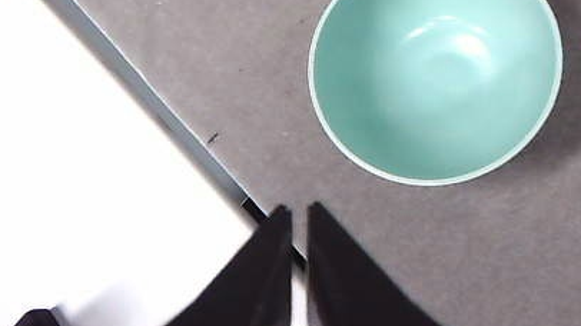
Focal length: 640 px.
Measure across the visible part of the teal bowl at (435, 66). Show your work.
Actual span ≈ 12.2 cm
Edge pixels: (309, 65), (561, 65)
Apparent span = 561 − 309 = 252 px
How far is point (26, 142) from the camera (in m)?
0.450
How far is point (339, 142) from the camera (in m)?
0.321
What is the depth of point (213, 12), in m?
0.425
